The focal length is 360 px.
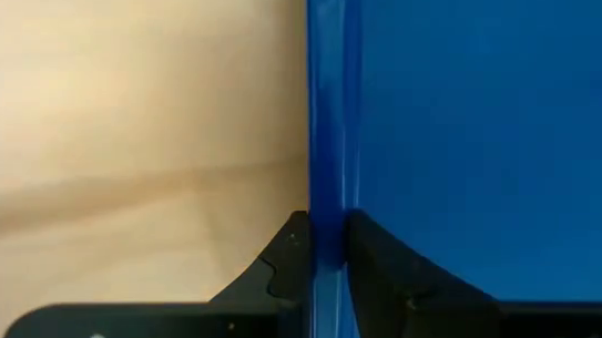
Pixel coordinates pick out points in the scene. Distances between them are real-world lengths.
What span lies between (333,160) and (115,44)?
6.8 centimetres

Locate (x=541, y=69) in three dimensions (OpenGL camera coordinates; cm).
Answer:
(7.3, 3.0, -10.9)

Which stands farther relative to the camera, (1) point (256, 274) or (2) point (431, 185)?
(2) point (431, 185)

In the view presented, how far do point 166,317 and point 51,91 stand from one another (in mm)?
90

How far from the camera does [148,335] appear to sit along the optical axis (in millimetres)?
35

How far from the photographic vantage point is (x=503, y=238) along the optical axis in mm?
123

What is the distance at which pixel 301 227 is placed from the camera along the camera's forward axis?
0.090 meters

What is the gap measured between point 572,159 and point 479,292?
0.277ft

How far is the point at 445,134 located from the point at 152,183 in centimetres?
9.1

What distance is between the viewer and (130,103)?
3.97 inches

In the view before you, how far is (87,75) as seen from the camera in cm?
9.6

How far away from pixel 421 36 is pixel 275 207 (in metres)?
0.069

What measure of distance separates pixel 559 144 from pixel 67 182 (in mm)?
152

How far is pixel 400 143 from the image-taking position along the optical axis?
0.111 m

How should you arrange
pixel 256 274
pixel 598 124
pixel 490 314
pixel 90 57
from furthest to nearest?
pixel 598 124, pixel 90 57, pixel 256 274, pixel 490 314

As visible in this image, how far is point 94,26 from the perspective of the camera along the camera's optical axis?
0.094 meters

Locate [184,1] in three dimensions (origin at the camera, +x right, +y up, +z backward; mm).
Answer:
(-32, 46, -97)

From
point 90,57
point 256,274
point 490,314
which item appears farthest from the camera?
point 90,57

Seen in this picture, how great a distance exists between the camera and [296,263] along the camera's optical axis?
7.1cm

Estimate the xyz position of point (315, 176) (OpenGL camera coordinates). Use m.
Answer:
(0.004, -0.002, -0.102)

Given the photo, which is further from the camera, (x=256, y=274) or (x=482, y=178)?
(x=482, y=178)

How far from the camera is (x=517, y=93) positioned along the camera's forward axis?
0.362 ft
